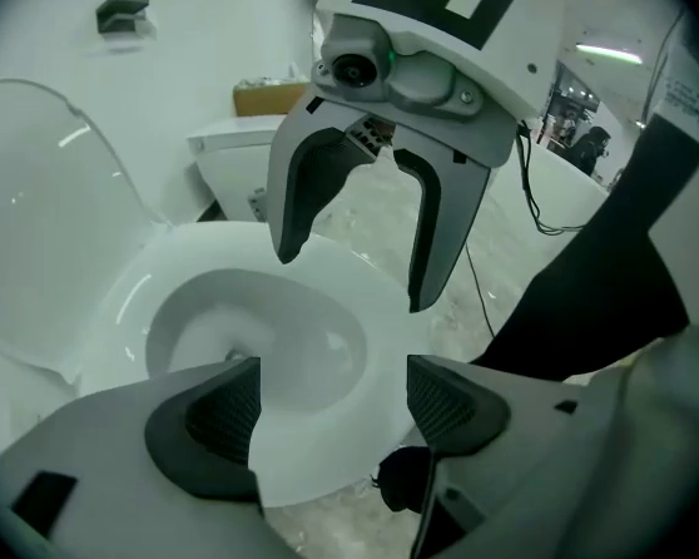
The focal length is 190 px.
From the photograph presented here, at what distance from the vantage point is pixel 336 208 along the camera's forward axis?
3.304 ft

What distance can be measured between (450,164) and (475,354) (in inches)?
27.53

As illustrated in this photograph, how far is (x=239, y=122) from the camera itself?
23.84 inches

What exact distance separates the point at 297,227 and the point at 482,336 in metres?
0.76

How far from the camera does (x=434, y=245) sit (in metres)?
0.10

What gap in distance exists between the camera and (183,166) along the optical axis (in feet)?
1.95

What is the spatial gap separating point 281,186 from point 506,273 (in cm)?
108.7

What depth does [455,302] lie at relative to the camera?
0.69 m

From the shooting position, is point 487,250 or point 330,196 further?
point 487,250

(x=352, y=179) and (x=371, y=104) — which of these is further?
(x=352, y=179)

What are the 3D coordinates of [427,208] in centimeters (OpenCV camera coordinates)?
(4.4, -3.9, 9.8)

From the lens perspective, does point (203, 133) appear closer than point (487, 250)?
Yes

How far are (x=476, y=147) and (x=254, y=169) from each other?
0.79 meters

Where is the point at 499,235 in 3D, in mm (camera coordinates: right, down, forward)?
(932, -260, 993)

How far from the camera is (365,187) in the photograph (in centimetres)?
119.1

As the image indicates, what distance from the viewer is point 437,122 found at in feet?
0.24

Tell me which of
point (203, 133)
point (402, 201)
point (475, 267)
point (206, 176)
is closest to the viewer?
point (203, 133)

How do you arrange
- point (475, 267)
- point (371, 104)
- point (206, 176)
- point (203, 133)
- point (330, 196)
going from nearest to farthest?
1. point (371, 104)
2. point (330, 196)
3. point (203, 133)
4. point (206, 176)
5. point (475, 267)

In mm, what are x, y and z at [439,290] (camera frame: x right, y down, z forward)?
(54, 7, 110)

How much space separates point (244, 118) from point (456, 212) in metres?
1.13

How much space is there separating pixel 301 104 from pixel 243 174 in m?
0.74

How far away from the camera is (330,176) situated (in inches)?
4.66

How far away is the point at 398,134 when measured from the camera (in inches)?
3.35
